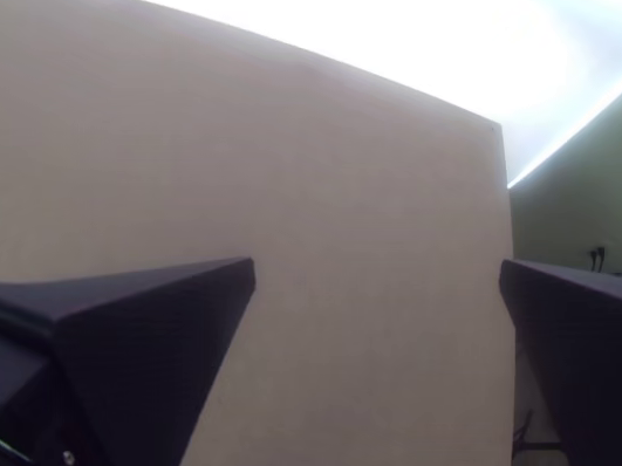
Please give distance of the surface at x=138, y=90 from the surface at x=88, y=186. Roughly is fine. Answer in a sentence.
I get 14 centimeters.

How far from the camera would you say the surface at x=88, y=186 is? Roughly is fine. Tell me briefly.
Estimated at 37 centimeters.

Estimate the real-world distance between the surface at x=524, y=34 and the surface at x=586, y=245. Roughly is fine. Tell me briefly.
Straight line: 91 centimeters.

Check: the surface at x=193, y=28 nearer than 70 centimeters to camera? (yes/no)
yes

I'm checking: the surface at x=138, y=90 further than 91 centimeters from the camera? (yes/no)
no

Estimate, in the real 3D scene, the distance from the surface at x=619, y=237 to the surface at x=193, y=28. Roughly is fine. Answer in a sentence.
That's roughly 137 centimeters.

